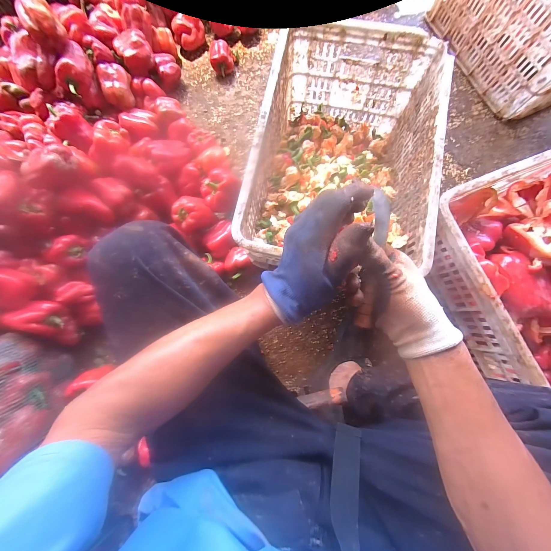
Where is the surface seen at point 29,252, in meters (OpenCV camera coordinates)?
(-0.697, -0.066, 0.673)

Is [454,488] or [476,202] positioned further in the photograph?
[476,202]

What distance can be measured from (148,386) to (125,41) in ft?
3.185

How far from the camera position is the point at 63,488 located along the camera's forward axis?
0.173 metres

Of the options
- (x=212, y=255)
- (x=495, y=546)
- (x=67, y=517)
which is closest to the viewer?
(x=67, y=517)

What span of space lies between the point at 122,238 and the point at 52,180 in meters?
0.519

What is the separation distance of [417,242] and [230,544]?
19.56 inches

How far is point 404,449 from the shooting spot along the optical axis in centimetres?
32.2

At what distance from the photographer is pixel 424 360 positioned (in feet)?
0.883

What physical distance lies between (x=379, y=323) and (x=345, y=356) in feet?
1.037

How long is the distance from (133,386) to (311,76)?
2.507 ft

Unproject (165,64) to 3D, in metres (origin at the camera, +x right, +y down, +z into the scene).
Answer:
(-0.353, -0.677, 0.764)

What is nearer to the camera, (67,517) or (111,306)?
(67,517)

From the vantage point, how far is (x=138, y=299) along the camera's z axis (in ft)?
0.946

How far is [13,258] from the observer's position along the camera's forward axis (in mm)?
677

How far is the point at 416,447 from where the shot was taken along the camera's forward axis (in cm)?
31.9

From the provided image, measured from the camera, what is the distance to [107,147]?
25.38 inches

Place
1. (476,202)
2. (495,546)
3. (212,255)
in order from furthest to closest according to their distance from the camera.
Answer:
1. (212,255)
2. (476,202)
3. (495,546)

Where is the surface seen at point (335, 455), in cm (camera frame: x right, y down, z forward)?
(7.9, 23.9, 31.5)

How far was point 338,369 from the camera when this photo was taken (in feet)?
1.875

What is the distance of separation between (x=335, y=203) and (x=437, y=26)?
39.91 inches

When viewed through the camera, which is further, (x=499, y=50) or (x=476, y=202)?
(x=499, y=50)

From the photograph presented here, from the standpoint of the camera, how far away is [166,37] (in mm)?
799
